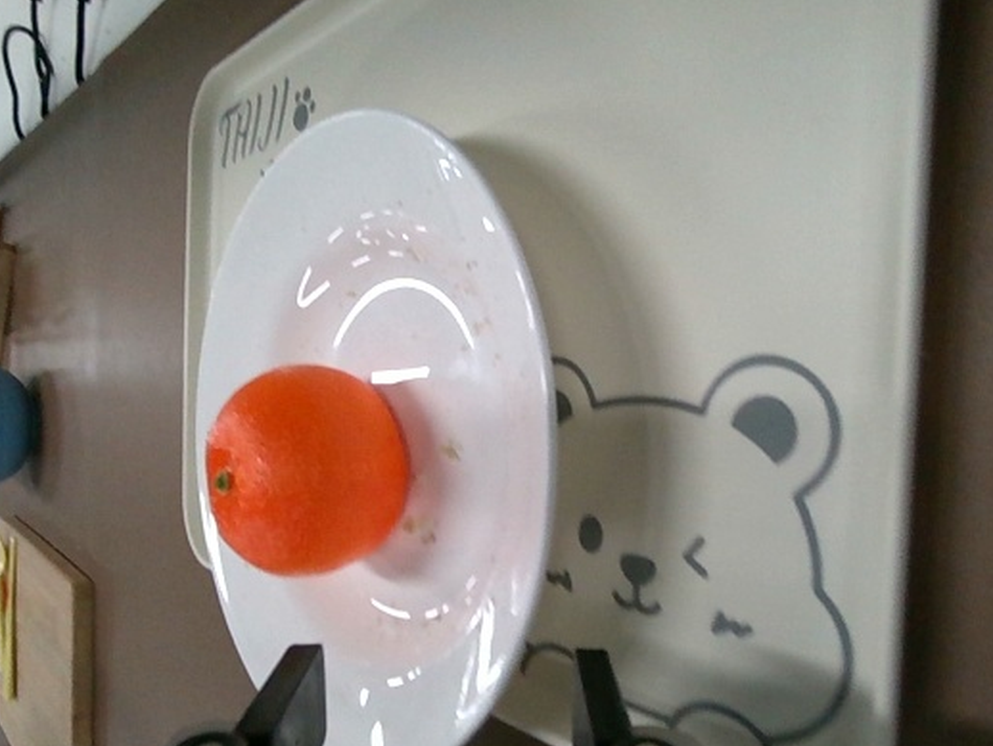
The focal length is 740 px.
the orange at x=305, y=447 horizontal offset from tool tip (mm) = left: 50
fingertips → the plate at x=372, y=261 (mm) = 165
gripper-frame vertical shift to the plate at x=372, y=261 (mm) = up: 104
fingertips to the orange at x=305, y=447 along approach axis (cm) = 8
